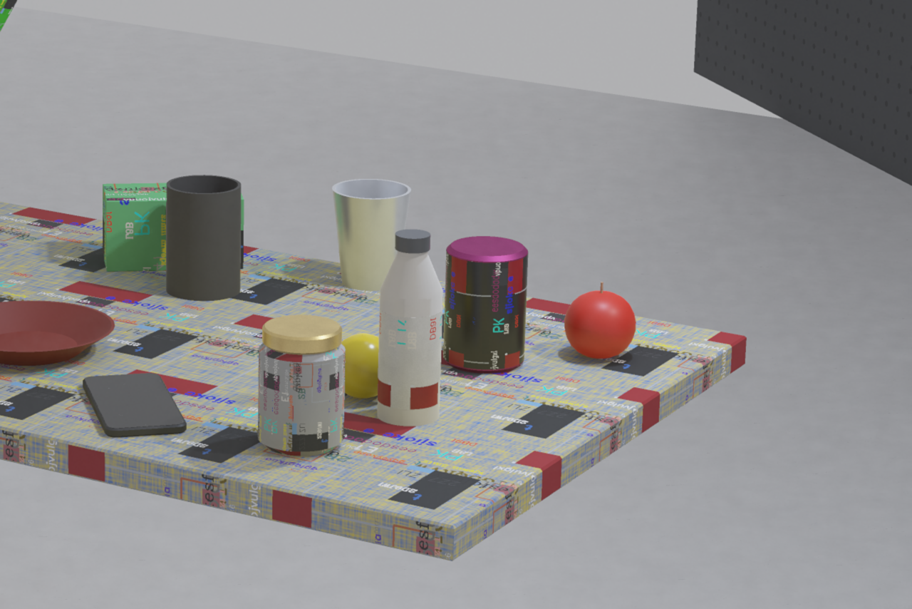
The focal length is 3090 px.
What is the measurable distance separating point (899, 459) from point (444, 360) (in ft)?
7.906

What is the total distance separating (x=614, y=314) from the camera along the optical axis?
2802 mm

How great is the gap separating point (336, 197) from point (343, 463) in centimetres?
51.1

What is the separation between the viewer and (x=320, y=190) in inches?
260.55

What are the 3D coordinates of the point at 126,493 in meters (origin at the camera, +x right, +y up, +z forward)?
(-0.515, -0.296, 4.827)

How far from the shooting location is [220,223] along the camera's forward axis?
295.0 cm

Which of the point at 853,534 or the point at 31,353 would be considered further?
the point at 853,534

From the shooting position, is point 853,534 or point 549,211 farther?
point 549,211

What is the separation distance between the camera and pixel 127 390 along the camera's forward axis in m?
2.681

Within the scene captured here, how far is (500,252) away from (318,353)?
0.287 metres

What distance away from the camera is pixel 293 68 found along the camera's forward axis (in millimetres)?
7741

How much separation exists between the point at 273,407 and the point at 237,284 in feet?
1.503

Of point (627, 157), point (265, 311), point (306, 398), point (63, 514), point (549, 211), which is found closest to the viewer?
point (306, 398)

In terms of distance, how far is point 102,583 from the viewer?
14.675 ft

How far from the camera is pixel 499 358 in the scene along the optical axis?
2775mm

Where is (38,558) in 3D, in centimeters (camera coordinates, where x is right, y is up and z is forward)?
(-61.7, -37.5, 455.8)

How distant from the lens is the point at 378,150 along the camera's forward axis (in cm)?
696.0

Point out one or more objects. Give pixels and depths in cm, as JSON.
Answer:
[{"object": "can", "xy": [485, 304], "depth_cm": 275.8}, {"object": "mug", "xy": [203, 237], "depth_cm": 294.9}]
